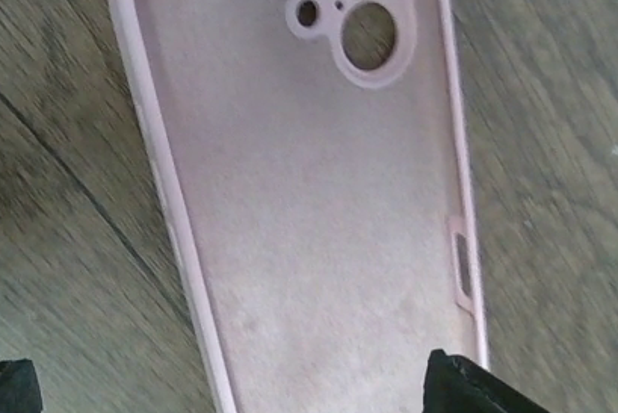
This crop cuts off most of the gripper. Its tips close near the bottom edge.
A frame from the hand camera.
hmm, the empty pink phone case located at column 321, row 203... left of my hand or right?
From what I can see, right.
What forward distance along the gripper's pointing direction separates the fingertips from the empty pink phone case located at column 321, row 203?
0.059 m from the fingertips.
